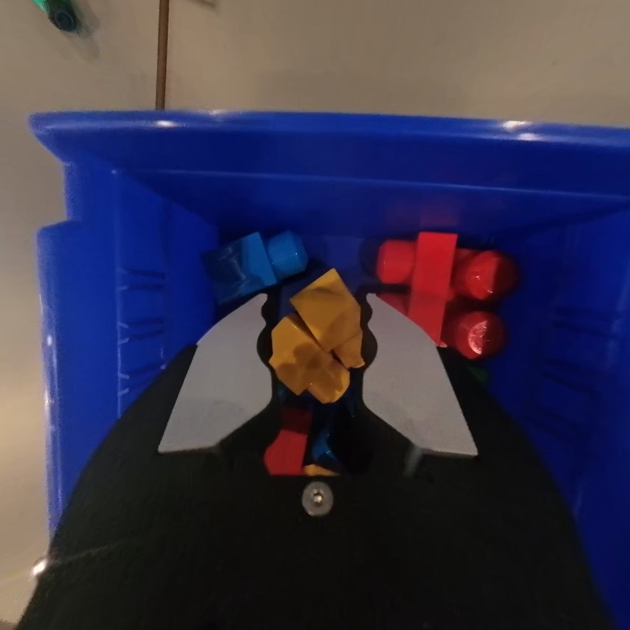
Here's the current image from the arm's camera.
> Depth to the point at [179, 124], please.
Roughly 79 mm
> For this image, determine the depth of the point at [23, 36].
Roughly 180 mm
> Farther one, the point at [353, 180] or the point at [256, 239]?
The point at [256, 239]
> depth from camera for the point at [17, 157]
Roughly 190 mm
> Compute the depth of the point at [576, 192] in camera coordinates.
Roughly 92 mm
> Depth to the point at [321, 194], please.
Roughly 116 mm
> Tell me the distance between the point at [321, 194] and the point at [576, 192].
Roughly 92 mm
